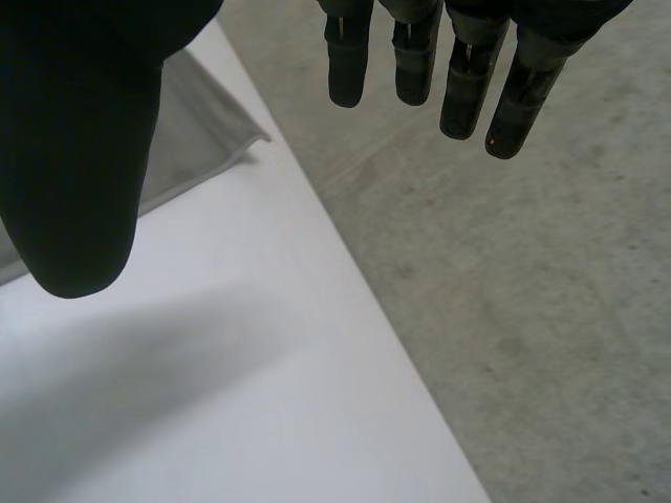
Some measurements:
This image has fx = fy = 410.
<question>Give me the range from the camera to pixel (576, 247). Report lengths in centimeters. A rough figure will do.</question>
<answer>Roughly 59cm</answer>
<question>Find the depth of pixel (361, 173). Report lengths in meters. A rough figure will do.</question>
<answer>Roughly 0.73m</answer>
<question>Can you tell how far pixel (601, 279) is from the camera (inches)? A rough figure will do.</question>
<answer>Roughly 23in</answer>
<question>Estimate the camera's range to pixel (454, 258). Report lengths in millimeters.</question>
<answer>Roughly 670mm</answer>
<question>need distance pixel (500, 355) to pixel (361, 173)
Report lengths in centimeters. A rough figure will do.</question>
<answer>Roughly 38cm</answer>
